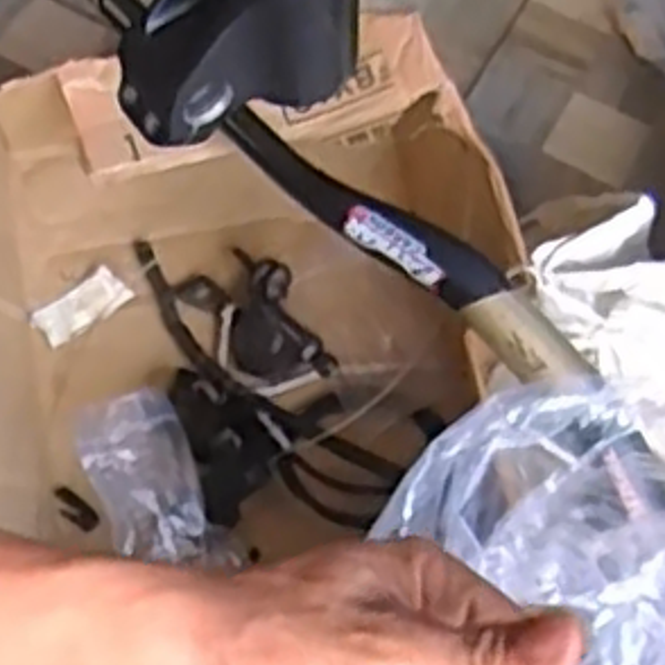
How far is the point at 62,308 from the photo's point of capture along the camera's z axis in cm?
81.9

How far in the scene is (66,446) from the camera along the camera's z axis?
0.74m

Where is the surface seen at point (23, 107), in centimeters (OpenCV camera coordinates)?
(-18.6, -13.5, 75.8)

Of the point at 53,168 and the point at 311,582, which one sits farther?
the point at 53,168

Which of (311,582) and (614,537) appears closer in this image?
(311,582)

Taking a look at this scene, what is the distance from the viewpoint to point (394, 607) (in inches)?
15.11

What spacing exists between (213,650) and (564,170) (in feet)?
2.19

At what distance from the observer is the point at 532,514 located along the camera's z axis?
57.9 cm

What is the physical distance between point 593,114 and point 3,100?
45.5cm

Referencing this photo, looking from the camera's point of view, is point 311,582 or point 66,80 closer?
point 311,582

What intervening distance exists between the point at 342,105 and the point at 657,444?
1.030 ft

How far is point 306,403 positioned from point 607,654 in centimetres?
31.6

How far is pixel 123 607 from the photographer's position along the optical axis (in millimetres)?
382

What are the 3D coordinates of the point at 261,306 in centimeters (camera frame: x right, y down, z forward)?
(-4.5, -1.6, 79.1)

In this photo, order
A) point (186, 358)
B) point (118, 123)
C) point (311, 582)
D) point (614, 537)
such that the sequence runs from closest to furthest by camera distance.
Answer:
point (311, 582), point (614, 537), point (118, 123), point (186, 358)

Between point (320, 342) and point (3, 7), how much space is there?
1.318 ft

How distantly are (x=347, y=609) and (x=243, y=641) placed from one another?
32mm

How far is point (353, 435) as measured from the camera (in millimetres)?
790

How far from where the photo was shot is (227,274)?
845 millimetres

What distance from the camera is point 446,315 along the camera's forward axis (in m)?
0.82

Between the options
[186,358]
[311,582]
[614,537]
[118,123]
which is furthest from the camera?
[186,358]

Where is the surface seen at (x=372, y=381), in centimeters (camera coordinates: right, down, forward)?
(2.5, 3.1, 81.0)

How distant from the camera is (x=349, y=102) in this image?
0.78 m
